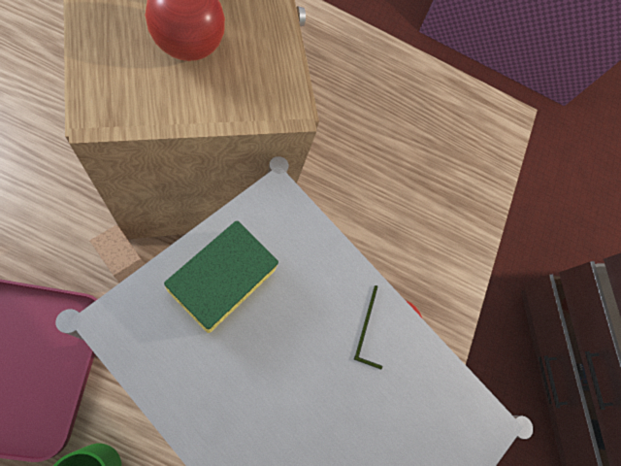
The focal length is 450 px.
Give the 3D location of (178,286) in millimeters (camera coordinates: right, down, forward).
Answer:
(-122, 49, 414)

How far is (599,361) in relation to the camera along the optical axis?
1146 millimetres

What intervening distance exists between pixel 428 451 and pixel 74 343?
0.505 meters

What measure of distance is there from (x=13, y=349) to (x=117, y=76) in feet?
1.394

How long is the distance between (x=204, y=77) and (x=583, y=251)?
1.652 meters

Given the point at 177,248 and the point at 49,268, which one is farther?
the point at 49,268

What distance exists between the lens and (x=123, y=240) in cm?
62.1

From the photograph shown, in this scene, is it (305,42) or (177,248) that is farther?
(305,42)

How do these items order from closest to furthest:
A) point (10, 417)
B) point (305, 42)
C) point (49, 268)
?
point (10, 417), point (49, 268), point (305, 42)

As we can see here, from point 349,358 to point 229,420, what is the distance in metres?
0.130

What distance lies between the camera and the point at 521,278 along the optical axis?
5.202 ft

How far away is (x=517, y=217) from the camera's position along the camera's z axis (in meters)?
1.665

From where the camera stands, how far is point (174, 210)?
0.637 meters

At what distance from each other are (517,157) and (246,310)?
716 mm

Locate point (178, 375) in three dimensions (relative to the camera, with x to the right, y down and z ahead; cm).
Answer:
(-12.3, 13.3, 42.1)

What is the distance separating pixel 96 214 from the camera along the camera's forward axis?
0.720 m

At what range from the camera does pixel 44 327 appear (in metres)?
0.650

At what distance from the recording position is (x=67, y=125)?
1.455 feet

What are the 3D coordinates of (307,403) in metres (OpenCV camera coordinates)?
(-0.003, 0.164, 0.435)

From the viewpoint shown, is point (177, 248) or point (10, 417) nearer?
point (177, 248)

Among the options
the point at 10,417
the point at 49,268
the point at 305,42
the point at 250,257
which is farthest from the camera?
the point at 305,42

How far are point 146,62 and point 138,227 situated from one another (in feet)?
0.896

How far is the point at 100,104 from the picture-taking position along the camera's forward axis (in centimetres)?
45.8
